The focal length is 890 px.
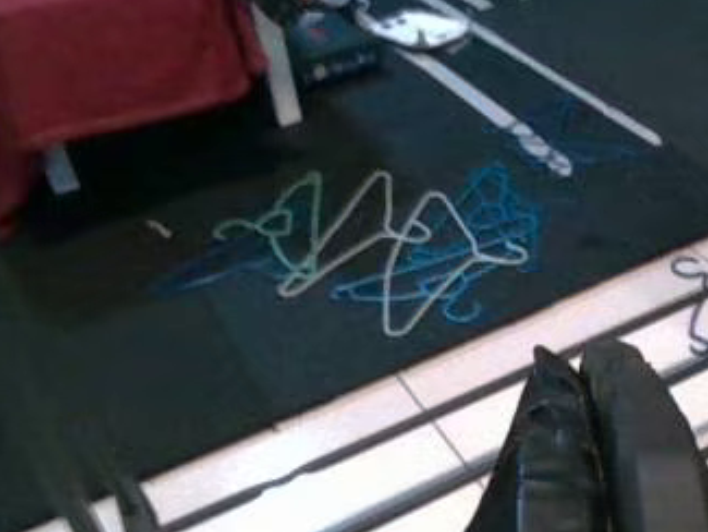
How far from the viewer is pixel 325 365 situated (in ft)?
4.149

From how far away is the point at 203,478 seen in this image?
3.749 ft

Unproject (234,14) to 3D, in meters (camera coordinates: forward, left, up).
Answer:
(1.497, 0.184, 0.399)

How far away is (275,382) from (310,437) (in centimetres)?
11.1

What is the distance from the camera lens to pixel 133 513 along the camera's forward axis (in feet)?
3.111

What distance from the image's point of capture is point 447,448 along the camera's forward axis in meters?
1.119

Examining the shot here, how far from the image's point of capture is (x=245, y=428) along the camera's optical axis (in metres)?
1.192

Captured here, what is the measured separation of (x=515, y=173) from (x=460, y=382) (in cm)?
52.4

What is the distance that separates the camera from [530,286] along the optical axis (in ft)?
4.380

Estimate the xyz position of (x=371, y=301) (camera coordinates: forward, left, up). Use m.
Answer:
(1.357, -0.030, -0.056)

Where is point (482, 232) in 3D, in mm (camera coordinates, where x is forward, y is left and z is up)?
(1465, -214, 54)

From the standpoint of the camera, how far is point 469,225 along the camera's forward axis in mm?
1481

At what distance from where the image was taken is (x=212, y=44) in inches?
59.33

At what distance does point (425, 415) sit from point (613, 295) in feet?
1.486

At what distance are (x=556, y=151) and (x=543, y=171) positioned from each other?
0.069 meters

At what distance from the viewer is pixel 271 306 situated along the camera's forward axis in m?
1.385
